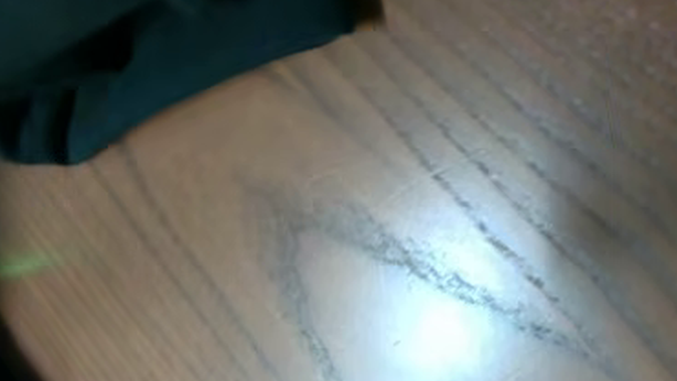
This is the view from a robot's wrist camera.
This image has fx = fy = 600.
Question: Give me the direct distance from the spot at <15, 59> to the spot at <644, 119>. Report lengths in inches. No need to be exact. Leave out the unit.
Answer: 7

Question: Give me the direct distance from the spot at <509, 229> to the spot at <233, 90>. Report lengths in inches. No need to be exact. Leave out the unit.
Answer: 4

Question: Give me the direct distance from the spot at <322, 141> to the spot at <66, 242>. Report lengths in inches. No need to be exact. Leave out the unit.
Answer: 5

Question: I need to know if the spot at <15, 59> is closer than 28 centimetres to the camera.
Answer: yes

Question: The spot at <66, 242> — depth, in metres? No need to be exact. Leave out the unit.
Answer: 0.25

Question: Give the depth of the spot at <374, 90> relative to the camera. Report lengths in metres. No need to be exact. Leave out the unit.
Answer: 0.16

